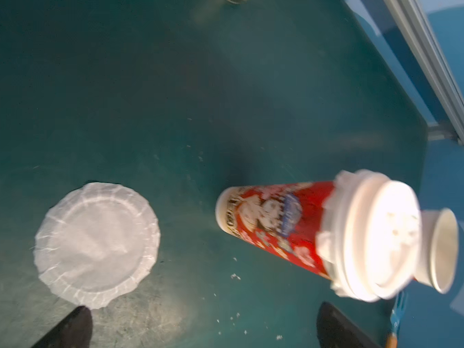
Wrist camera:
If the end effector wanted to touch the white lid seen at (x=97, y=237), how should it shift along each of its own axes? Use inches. 4.0 inches to the left, 2.4 inches down and 4.4 inches forward
